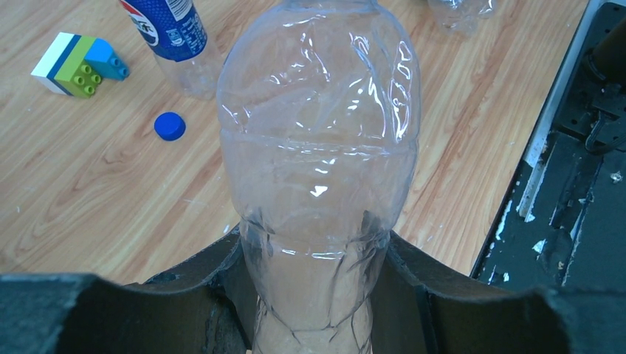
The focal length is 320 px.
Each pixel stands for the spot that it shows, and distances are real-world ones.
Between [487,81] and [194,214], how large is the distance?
345 millimetres

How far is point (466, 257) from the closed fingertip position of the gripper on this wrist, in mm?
197

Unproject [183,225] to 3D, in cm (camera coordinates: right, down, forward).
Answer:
(-13.1, 4.4, 30.7)

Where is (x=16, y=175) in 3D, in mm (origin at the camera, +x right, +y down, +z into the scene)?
(-322, -4, 336)

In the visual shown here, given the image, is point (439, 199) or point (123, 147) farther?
point (123, 147)

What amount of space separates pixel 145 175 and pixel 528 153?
1.292ft

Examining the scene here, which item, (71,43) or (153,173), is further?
(71,43)

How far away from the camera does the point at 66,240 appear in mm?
307

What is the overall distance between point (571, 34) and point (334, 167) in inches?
17.14

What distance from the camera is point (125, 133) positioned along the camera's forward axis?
350 millimetres

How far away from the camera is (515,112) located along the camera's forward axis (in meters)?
0.34

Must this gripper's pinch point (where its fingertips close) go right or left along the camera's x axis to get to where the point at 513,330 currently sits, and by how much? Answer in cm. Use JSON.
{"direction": "right", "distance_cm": 2.8}

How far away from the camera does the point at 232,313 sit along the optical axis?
3.27 inches

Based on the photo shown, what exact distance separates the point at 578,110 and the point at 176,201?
42.2 cm

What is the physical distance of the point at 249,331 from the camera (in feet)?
0.35

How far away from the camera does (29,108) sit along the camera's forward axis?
370 millimetres

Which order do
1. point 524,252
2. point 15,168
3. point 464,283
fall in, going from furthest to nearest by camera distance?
point 15,168 > point 524,252 > point 464,283

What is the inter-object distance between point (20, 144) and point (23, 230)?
0.10 m

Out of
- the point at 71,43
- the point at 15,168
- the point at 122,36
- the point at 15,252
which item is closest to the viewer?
the point at 15,252

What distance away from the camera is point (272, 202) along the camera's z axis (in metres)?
0.10

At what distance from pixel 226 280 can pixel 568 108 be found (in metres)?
0.39

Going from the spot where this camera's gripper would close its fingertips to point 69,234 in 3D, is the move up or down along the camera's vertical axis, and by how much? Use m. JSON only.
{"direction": "down", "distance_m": 0.036}

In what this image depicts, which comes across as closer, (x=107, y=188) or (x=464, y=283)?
(x=464, y=283)

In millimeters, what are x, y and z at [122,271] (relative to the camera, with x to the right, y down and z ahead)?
(-182, 85, 293)

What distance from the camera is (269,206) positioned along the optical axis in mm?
104

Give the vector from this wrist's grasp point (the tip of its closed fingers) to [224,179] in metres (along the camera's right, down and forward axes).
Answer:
(-0.095, -0.018, 0.174)

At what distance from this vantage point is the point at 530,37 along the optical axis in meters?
0.38
